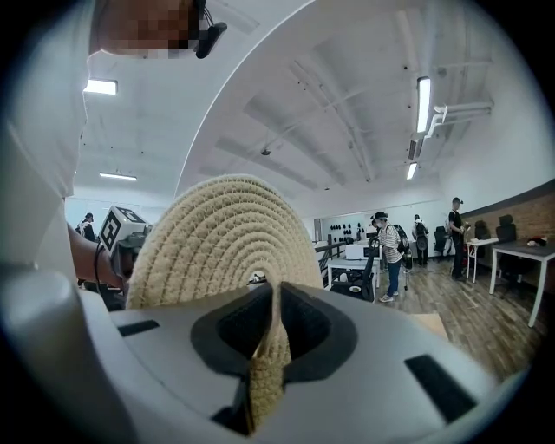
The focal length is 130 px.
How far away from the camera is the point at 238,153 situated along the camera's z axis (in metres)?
3.54

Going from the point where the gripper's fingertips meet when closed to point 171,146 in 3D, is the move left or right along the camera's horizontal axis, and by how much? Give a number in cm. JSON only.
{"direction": "left", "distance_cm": 269.9}

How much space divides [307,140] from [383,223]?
8.678 feet

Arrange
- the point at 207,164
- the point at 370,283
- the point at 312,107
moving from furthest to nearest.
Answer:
the point at 207,164, the point at 312,107, the point at 370,283

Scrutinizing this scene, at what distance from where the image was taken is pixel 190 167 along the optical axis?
152.2 centimetres

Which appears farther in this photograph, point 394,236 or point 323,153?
point 323,153

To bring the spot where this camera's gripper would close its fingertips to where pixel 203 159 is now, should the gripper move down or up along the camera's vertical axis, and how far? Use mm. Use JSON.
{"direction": "up", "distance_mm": 802}

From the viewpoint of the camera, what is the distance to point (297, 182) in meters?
5.61

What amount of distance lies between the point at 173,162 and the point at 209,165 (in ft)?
3.73

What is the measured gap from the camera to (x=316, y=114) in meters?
2.18

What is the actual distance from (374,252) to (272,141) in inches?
99.03

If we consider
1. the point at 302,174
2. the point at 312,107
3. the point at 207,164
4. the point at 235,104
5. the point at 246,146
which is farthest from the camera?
the point at 302,174

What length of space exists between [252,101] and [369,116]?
234.8 centimetres

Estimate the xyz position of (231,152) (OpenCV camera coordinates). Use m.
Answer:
(-1.295, -2.000, 3.460)

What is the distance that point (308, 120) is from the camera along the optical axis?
2.36 meters

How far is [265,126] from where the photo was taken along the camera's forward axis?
2492 millimetres

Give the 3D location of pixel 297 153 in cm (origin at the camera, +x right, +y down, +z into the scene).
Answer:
(63.0, -205.4, 368.8)

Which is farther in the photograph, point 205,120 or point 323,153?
point 323,153

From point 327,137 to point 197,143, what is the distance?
303.7 centimetres

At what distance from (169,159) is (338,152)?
498.7 centimetres

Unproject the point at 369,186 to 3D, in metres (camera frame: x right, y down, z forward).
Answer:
(4.063, -1.464, 4.878)

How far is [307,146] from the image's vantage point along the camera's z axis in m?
3.33

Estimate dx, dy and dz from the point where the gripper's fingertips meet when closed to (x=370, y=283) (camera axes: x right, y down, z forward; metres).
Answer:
(1.151, 0.707, 1.186)

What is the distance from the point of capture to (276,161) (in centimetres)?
416.9

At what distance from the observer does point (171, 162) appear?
3.08 meters

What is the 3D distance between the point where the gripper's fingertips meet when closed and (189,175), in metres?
2.21

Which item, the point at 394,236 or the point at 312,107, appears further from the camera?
the point at 312,107
